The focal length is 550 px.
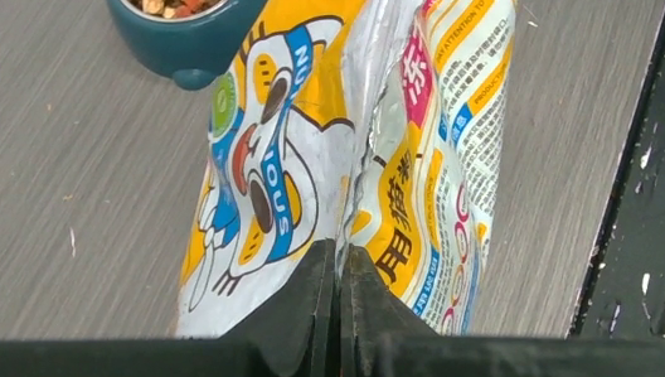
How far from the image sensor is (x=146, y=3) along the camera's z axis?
1.446 ft

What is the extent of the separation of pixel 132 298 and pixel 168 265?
0.117 feet

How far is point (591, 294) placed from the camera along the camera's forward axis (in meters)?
0.368

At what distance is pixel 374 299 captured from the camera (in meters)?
0.099

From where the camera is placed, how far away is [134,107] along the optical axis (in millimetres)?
485

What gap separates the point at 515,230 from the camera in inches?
15.47

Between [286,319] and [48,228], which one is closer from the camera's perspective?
[286,319]

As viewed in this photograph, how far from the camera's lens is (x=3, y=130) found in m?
0.497

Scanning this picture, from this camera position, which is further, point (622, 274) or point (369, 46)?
point (622, 274)

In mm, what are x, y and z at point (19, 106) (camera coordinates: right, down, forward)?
(-289, -76, 505)

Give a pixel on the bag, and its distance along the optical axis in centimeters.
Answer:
[295, 133], 18.7 centimeters

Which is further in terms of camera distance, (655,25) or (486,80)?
(655,25)

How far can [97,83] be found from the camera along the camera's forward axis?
1.645ft

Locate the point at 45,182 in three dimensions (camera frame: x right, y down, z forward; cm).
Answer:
(-24.6, -0.5, 47.0)

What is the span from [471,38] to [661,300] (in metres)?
0.249

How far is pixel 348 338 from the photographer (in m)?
0.083

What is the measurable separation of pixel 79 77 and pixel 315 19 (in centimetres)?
38.4

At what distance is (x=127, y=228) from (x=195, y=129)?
0.099 meters

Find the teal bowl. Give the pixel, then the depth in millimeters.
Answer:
[188,52], 455 millimeters
